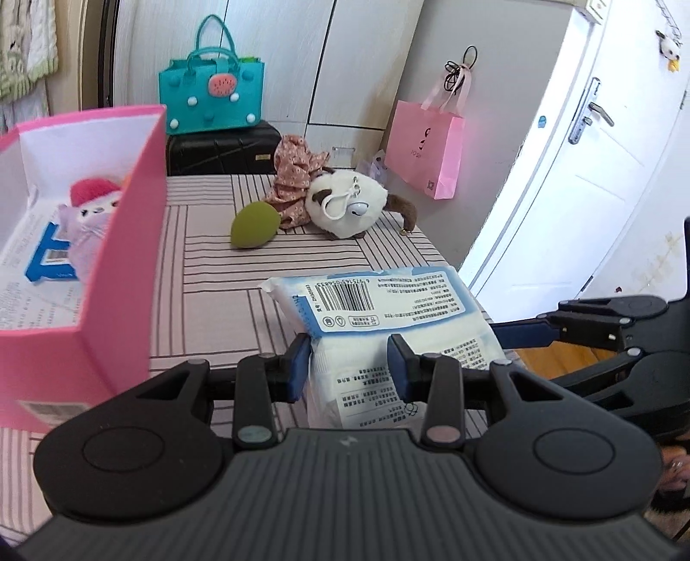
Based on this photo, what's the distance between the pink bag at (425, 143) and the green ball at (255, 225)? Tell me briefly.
Best guess: 80.8 cm.

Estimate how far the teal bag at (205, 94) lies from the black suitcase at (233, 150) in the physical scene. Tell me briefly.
~18.9 cm

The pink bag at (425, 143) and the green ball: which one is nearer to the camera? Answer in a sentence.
The closer one is the green ball.

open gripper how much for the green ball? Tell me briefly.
Best guess: 5.2 cm.

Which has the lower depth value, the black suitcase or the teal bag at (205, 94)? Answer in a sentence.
The teal bag is the nearer one.

